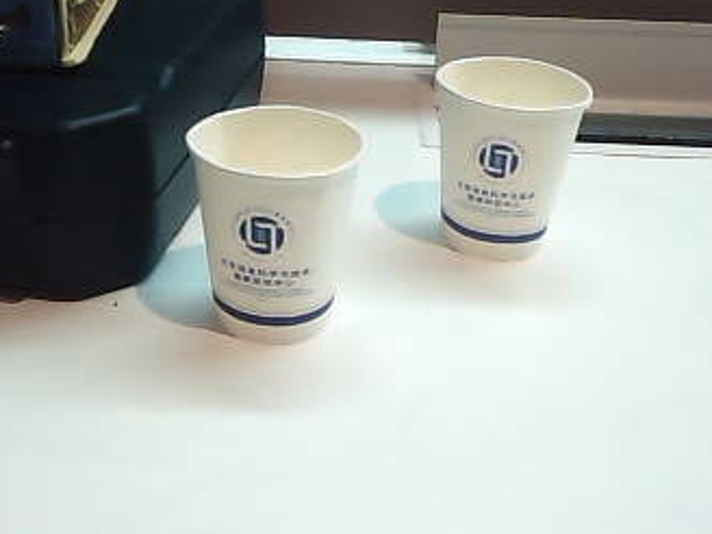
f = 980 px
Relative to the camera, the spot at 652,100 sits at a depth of 711 millimeters.
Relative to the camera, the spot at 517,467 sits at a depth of 372 millimeters.
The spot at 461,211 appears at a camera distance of 495 millimeters.
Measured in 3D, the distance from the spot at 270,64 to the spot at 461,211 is 305 millimeters.
